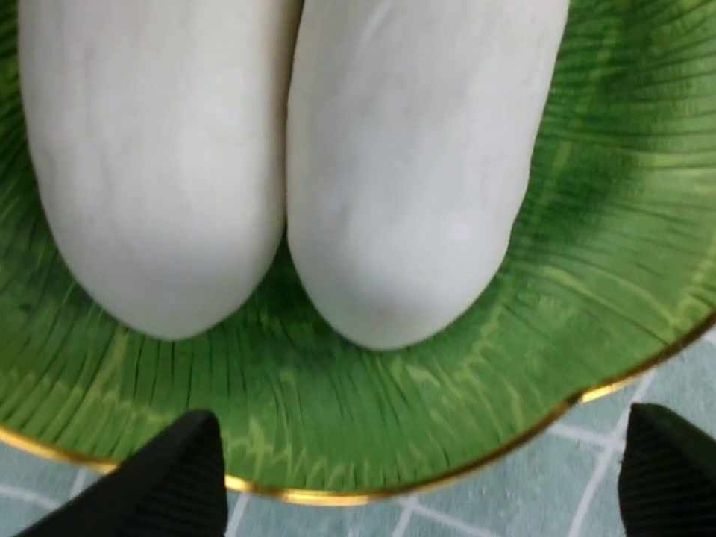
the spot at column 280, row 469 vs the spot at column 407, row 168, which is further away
spot at column 280, row 469
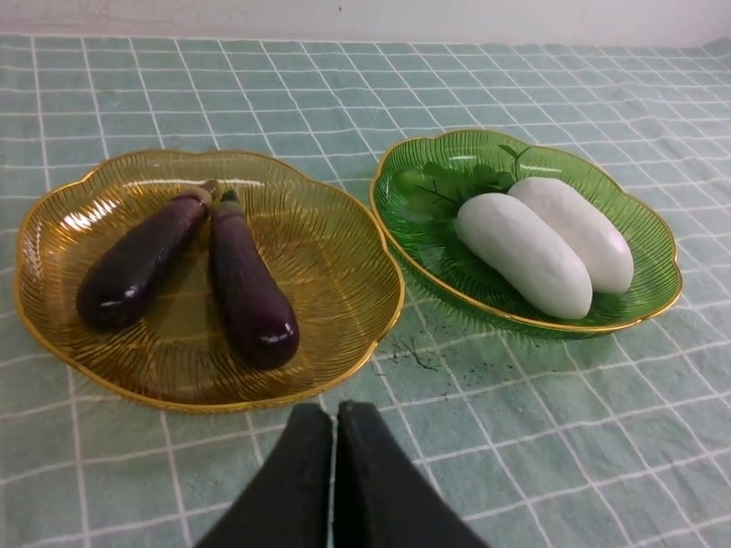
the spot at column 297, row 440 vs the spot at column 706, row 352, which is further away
spot at column 706, row 352
